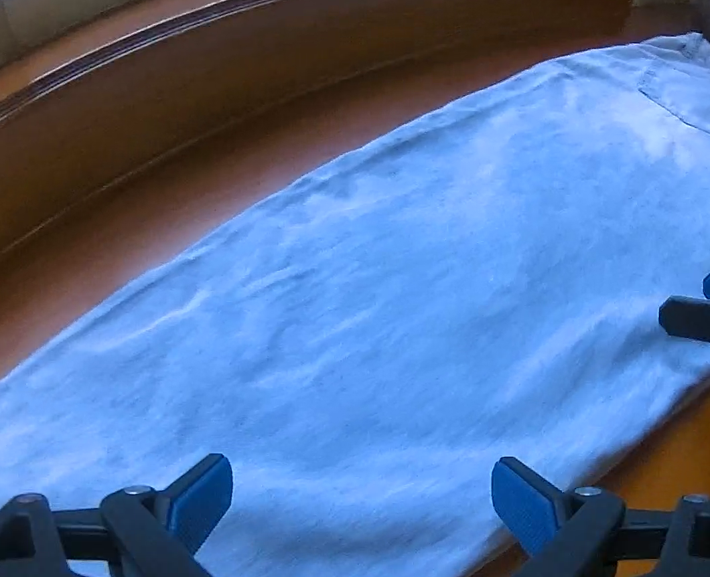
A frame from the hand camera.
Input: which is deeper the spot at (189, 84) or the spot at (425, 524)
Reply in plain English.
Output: Comparing the spot at (189, 84) with the spot at (425, 524), the object at greater depth is the spot at (189, 84).
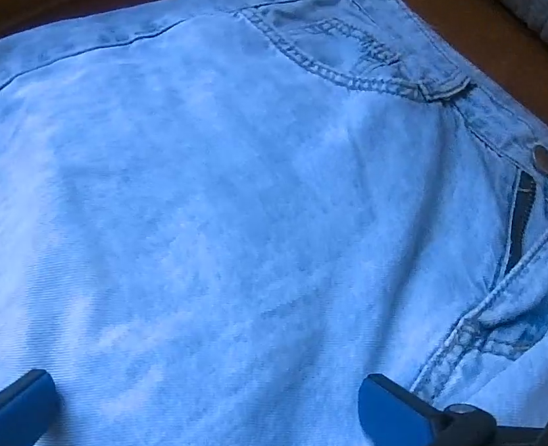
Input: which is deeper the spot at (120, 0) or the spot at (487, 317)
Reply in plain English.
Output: Comparing the spot at (120, 0) with the spot at (487, 317), the object at greater depth is the spot at (120, 0).
